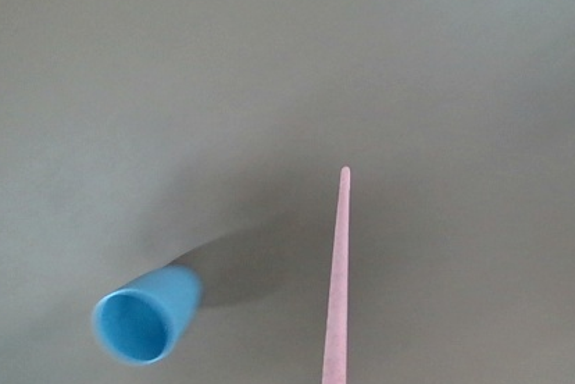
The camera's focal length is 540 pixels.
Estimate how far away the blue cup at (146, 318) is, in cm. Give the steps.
True span ~ 11.5 cm
Opposite edges: (101, 345), (200, 289)
Span in pixels = sqrt((200 - 101)**2 + (345 - 289)**2) = 114 px
Depth = focal length * true span / span in pixels = 540 * 11.5 / 114 = 54.5 cm
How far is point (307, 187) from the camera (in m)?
0.555
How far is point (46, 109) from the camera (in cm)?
54.4
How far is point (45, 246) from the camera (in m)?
0.600
